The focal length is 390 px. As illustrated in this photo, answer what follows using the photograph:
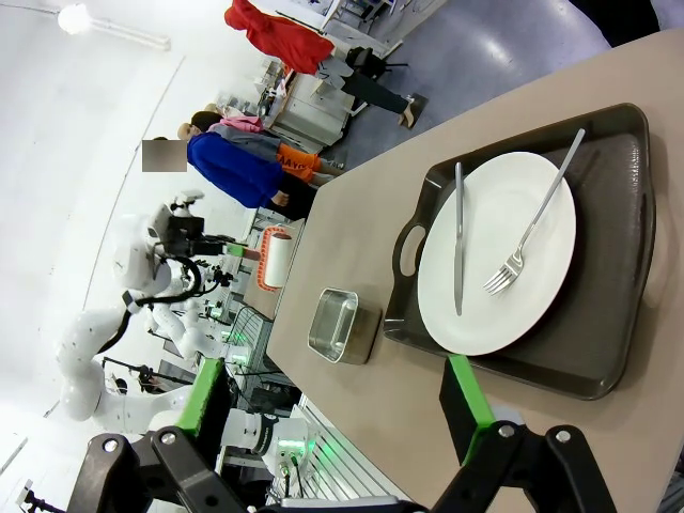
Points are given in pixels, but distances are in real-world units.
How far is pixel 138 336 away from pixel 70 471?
1869 millimetres

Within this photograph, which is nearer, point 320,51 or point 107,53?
point 320,51

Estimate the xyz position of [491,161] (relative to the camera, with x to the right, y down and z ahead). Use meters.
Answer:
(0.196, -0.134, 0.477)

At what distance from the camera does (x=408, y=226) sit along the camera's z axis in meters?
0.620

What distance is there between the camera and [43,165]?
3621mm

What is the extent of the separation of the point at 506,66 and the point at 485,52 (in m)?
0.331

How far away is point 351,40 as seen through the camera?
3.655 meters

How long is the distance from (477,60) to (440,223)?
2.323 metres

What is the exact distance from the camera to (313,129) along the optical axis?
3940 millimetres

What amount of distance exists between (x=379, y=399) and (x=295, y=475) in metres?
0.600

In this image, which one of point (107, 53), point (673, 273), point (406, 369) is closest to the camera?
point (673, 273)

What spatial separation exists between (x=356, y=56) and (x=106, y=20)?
3.609 metres

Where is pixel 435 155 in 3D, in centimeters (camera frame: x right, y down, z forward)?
(16.8, -19.6, 67.6)

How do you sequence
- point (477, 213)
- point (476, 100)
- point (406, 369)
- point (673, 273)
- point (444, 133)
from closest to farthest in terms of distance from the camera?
point (673, 273) < point (477, 213) < point (406, 369) < point (444, 133) < point (476, 100)

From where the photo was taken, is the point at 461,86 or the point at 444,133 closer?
the point at 444,133

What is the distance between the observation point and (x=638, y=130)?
29.5 centimetres

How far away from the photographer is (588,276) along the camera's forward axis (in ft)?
1.075

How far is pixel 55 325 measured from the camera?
12.427 feet

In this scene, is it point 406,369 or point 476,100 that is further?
point 476,100

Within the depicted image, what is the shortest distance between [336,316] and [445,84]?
7.945ft

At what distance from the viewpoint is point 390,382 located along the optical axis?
57.5 cm

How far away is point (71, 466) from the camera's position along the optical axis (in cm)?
314.3

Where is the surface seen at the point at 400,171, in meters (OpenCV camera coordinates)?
(0.119, -0.190, 0.786)
